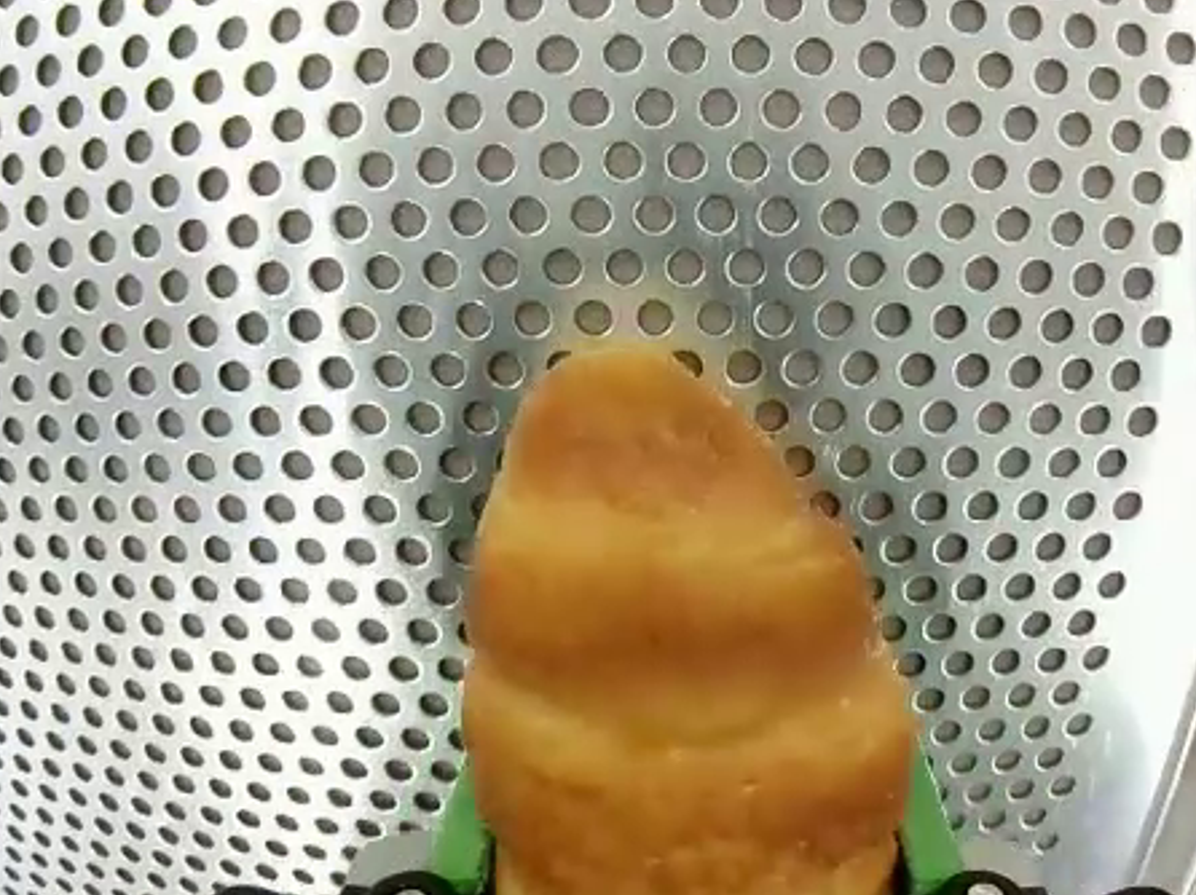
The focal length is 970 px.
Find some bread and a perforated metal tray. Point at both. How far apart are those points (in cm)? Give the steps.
Bread: pixel (685, 706), depth ≈ 9.8 cm
Perforated metal tray: pixel (250, 148), depth ≈ 11.7 cm
Difference across the image ≈ 9.1 cm
Depth difference = 11.7 − 9.8 = 1.9 cm
Distance = √(difference across the image² + depth difference²) = √(9.1² + 1.9²) = 9.3 cm
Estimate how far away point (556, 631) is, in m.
0.098
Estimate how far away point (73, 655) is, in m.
0.150
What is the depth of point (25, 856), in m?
0.168
